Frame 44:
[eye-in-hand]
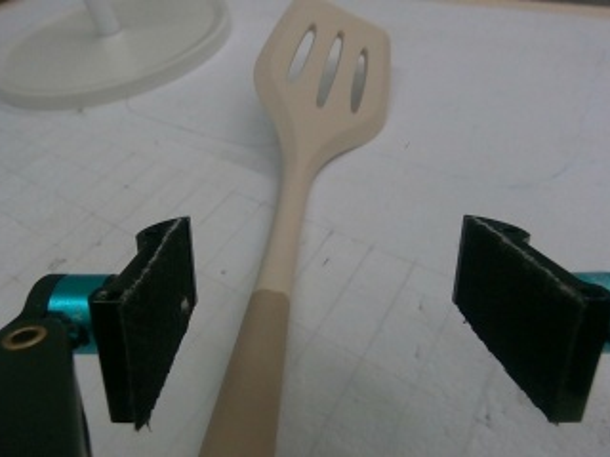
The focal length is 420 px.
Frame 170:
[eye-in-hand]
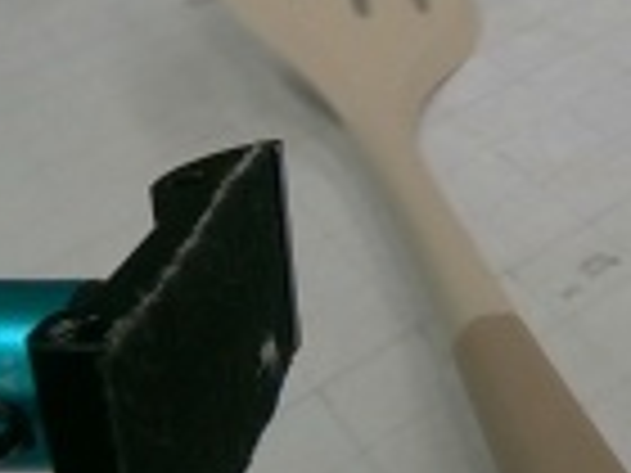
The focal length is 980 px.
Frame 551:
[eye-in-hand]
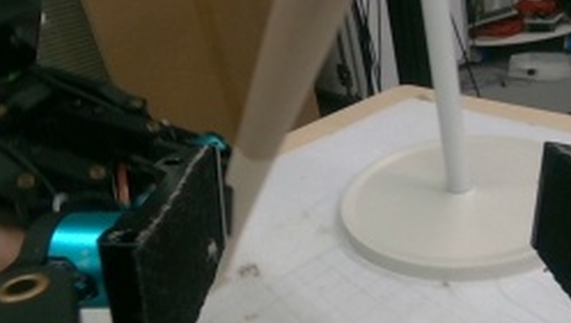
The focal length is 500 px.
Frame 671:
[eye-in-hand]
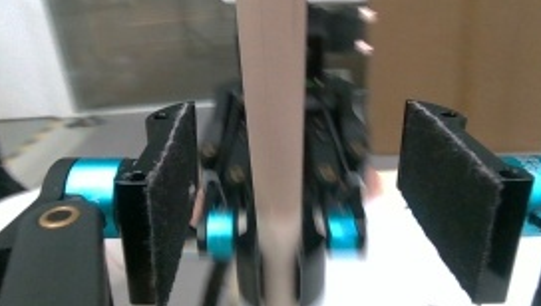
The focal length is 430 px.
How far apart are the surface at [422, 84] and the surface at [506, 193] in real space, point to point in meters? 1.685
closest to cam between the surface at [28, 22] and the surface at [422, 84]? surface at [422, 84]
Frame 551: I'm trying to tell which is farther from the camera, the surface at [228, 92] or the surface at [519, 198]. surface at [228, 92]
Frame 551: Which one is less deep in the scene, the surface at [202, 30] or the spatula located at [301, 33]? spatula located at [301, 33]
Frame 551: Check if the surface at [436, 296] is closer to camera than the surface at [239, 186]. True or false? False.
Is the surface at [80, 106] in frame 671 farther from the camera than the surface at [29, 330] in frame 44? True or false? True.
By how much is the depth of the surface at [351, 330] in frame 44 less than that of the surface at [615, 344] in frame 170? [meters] 0.034
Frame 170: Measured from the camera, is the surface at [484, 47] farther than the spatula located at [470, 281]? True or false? True.
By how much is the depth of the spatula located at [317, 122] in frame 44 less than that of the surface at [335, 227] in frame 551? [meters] 0.213
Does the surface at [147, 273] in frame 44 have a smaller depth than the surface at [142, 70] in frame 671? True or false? True.
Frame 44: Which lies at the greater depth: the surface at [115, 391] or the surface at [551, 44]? surface at [551, 44]
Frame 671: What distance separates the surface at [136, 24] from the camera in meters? 2.352
